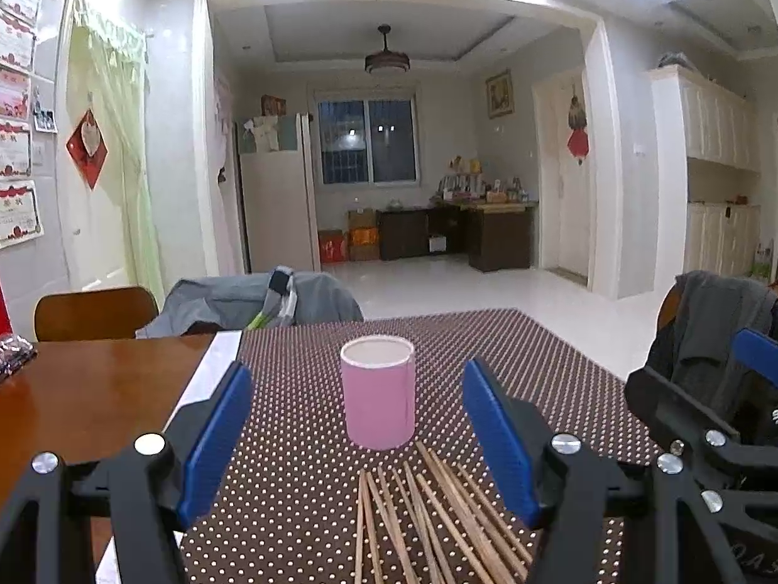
In this photo, the way the pink cylindrical holder at <378, 393> must go, left or right, to reach the dotted brown placemat at <509, 351> is right.
the dotted brown placemat at <509, 351> is the destination; in depth from the camera, the pink cylindrical holder at <378, 393> goes farther
